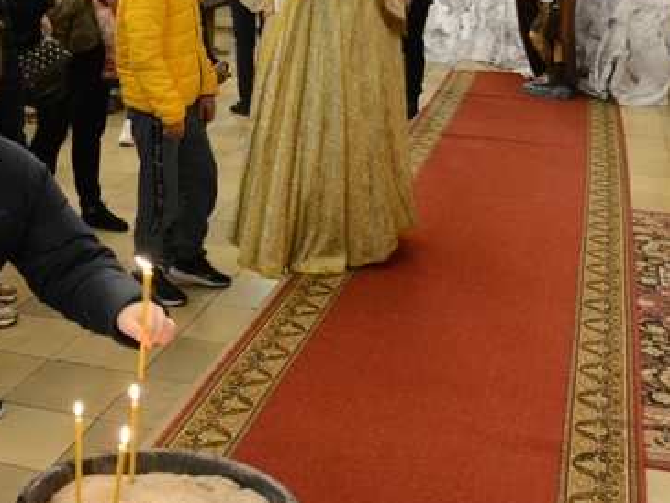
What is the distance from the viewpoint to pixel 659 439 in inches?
143

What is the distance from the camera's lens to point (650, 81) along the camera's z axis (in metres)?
9.26

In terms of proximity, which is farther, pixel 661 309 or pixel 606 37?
pixel 606 37

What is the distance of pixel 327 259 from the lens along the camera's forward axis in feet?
15.7

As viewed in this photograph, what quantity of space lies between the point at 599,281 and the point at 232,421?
2.11 metres

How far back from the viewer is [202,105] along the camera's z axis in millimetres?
4355

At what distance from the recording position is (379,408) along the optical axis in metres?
3.66

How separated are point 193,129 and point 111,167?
7.41 feet

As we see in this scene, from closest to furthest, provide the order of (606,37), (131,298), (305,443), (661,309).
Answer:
(131,298), (305,443), (661,309), (606,37)

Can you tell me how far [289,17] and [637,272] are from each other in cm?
195

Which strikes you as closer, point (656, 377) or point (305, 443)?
point (305, 443)

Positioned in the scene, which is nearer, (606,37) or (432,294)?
(432,294)

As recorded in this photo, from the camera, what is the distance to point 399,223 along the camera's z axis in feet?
16.6

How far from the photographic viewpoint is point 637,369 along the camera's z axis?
13.5ft

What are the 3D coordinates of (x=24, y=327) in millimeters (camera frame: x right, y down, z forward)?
(-1170, 292, 4143)

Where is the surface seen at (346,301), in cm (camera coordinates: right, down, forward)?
(4, 20, 454)

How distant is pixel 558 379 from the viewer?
3.96m

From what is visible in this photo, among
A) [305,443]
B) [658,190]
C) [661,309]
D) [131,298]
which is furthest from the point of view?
[658,190]

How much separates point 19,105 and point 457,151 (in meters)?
4.12

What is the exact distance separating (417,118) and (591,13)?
234 cm

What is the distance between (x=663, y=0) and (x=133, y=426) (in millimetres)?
8459

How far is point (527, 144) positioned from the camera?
7510 millimetres

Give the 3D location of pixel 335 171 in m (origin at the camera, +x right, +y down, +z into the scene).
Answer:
(0.00, -0.33, 4.64)
